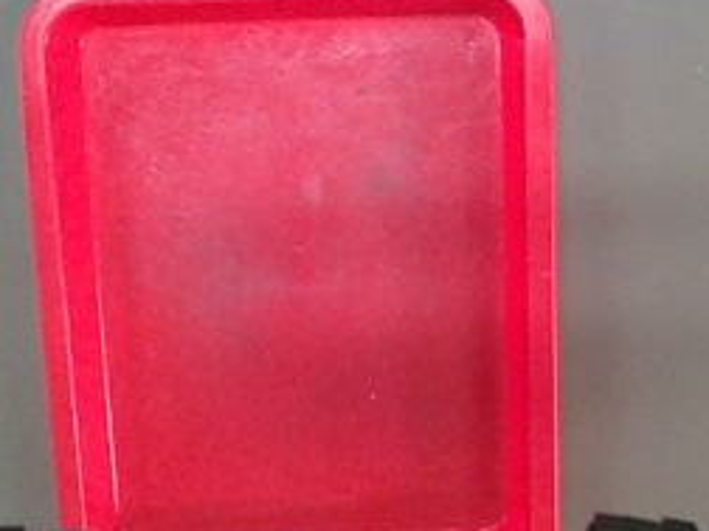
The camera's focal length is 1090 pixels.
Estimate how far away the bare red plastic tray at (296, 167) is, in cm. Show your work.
Real span ~ 26.4 cm
Opposite edges: (39, 293), (554, 278)
Span in the image = sqrt((554 - 39)**2 + (293 - 278)**2) = 515 px
Depth = focal length * real span / span in the image = 1090 * 26.4 / 515 = 55.9 cm
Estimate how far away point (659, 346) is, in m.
0.593
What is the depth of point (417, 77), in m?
0.567
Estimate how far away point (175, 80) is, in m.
0.567
